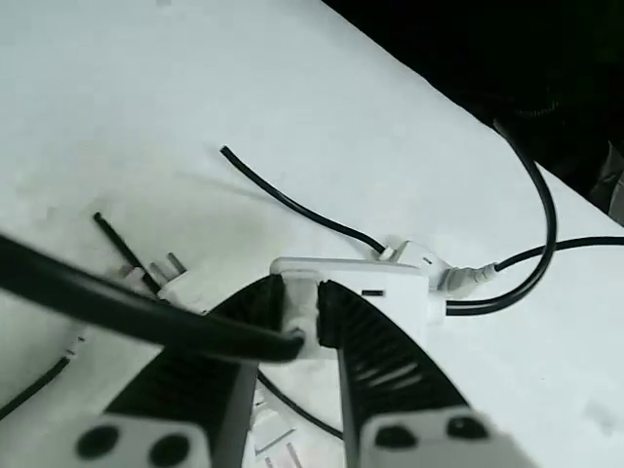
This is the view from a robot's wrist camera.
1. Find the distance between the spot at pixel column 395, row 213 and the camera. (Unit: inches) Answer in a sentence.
The range from the camera to the spot at pixel column 395, row 213 is 12.6 inches.
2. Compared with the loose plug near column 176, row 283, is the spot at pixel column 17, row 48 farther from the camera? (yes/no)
yes
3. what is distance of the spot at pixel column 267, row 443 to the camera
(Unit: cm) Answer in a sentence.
From the lens, the spot at pixel column 267, row 443 is about 21.6 centimeters away.
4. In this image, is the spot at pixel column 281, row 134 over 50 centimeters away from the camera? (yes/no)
no
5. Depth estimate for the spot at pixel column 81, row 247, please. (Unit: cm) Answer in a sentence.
The depth of the spot at pixel column 81, row 247 is 24.6 centimeters.
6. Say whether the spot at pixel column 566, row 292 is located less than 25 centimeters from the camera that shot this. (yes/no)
no
